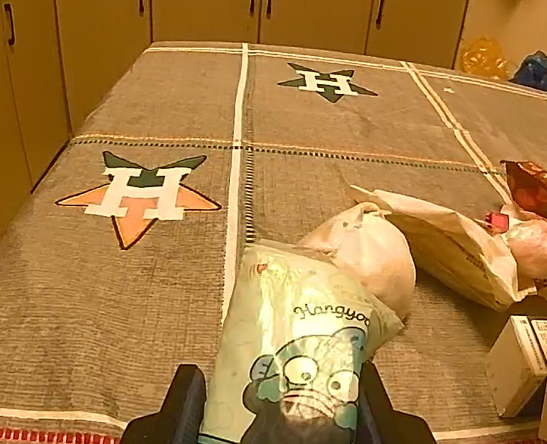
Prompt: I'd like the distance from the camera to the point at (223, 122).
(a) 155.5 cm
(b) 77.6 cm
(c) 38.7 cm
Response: (c)

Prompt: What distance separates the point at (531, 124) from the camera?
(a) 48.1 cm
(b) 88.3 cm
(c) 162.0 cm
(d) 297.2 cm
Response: (a)

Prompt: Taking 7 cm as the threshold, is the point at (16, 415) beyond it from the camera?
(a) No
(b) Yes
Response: (b)

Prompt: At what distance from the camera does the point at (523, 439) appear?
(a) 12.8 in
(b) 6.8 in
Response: (b)

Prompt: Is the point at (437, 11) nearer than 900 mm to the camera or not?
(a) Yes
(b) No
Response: (b)

